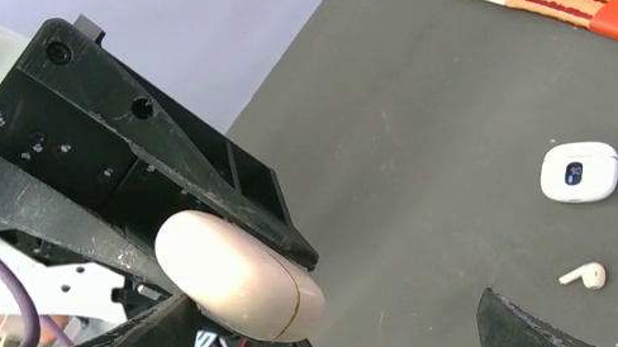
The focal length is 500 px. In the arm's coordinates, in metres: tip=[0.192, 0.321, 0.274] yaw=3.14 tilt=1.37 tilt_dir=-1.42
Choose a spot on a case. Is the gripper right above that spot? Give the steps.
Case: pixel (239, 275)
Going straight down, the gripper lands at: (338, 305)
Offset right in the image ≈ -0.012 m
Offset up in the image ≈ 0.003 m
Image right, in the arm's axes = (cos(yaw), sin(yaw)) = (cos(3.14), sin(3.14)) = (-1.000, 0.002)
Image up, in the arm's axes = (-sin(yaw), cos(yaw)) = (-0.002, -1.000)
Move = offset right · image right + offset up · image up = -0.012 · (-1.000, 0.002) + 0.003 · (-0.002, -1.000) = (0.012, -0.003) m
Target = tip + move = (0.192, 0.321) + (0.012, -0.003) = (0.204, 0.318) m
Distance to move = √(0.012² + (-0.003)²) = 0.012 m
Lined up (within 0.02 m)? 0.012 < 0.02, so yes
